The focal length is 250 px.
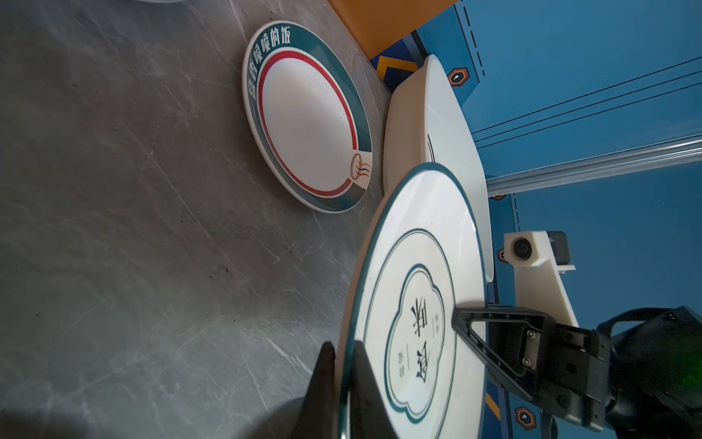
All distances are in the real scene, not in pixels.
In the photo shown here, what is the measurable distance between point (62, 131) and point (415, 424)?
0.862ft

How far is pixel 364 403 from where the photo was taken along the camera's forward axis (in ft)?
0.21

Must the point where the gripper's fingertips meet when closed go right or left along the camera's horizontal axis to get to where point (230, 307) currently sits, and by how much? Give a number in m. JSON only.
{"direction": "left", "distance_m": 0.089}

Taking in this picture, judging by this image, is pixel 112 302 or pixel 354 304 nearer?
pixel 354 304

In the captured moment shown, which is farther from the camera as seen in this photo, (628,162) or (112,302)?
(628,162)

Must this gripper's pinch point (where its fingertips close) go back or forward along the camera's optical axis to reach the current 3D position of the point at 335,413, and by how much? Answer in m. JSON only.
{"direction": "back", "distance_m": 0.030}

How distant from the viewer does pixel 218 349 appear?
18.7cm

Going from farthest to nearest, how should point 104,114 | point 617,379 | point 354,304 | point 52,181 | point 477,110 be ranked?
point 477,110, point 617,379, point 104,114, point 52,181, point 354,304

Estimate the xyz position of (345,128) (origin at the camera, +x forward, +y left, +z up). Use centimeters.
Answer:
(34.9, -0.5, 11.5)

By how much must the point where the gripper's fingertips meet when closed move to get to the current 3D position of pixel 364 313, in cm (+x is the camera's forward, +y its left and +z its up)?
(1.2, -1.0, 1.2)

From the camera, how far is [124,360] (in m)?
0.15

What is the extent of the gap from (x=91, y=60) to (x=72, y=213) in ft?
0.29

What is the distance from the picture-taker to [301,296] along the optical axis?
0.26 m

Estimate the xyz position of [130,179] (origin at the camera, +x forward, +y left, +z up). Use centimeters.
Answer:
(16.0, 13.8, 2.2)

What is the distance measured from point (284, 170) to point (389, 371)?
7.23 inches

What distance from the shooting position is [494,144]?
26.42 inches

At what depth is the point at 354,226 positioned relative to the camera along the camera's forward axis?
1.142 feet

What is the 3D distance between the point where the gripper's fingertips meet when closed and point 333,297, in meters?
0.20

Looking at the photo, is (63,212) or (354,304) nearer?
(354,304)

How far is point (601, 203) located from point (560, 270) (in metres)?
0.66

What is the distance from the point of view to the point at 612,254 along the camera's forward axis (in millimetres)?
623

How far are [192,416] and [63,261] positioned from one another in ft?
0.40

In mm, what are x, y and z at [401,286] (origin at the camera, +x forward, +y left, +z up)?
(144, -34, -39)

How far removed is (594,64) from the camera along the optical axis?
457mm

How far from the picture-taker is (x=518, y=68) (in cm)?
47.9

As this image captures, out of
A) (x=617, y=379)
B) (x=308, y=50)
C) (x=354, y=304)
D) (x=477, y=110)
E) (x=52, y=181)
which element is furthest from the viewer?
(x=477, y=110)

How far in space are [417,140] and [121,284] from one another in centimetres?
35.6
